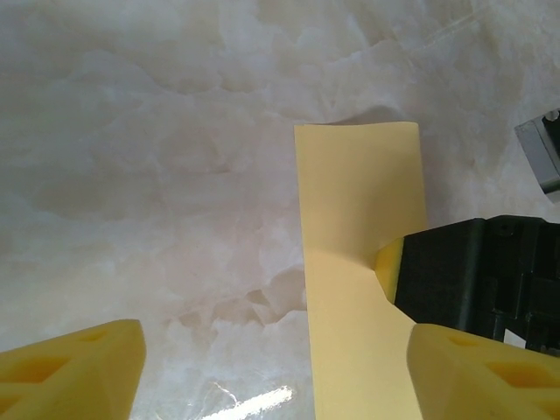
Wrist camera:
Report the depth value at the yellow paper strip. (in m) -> 0.230m
